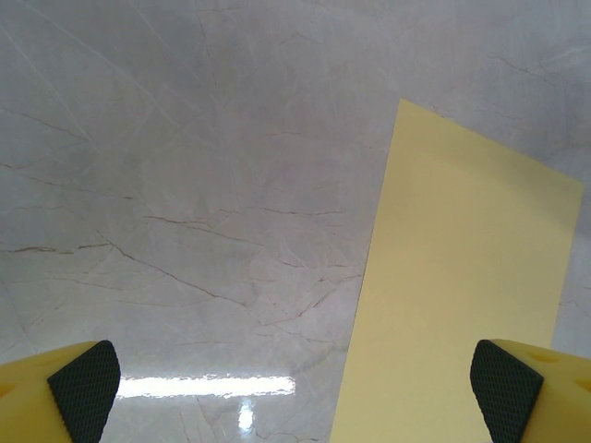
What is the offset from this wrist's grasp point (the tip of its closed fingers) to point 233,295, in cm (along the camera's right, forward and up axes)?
(-2.5, 5.9, 0.5)

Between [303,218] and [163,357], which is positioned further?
[303,218]

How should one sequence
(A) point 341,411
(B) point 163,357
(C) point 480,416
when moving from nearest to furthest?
(B) point 163,357, (A) point 341,411, (C) point 480,416

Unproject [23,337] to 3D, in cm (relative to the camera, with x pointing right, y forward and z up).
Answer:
(-8.8, 11.9, -3.8)

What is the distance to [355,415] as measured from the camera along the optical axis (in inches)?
7.51

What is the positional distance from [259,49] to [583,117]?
0.849ft

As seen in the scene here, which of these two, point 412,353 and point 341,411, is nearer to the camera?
point 341,411

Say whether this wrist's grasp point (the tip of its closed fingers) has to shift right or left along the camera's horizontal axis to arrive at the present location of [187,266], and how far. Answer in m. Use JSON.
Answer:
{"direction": "left", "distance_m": 0.041}

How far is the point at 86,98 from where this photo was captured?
0.121 m

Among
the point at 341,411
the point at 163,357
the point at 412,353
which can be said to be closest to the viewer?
the point at 163,357

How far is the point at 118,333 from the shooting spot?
0.434 ft

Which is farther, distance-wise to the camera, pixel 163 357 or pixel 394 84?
pixel 394 84

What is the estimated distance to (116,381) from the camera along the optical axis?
9.3 centimetres

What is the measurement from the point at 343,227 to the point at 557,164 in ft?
0.622

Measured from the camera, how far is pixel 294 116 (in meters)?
0.157

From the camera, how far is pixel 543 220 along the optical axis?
0.836 feet

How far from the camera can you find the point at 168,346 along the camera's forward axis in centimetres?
14.1

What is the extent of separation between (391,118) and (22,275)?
168 millimetres

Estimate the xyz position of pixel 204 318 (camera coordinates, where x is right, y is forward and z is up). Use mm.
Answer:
(-35, 147, -39)

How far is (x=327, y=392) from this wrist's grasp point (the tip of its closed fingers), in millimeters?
102

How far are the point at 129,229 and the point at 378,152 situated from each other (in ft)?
0.391

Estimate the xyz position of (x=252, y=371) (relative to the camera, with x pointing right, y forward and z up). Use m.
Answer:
(-0.017, 0.160, -0.066)

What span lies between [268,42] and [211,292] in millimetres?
105

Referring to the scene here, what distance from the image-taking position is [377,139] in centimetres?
17.9

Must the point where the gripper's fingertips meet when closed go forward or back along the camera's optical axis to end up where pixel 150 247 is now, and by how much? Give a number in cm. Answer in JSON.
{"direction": "forward", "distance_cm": 4.2}

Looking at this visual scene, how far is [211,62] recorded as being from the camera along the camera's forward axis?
138mm

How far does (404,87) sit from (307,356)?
14.2 centimetres
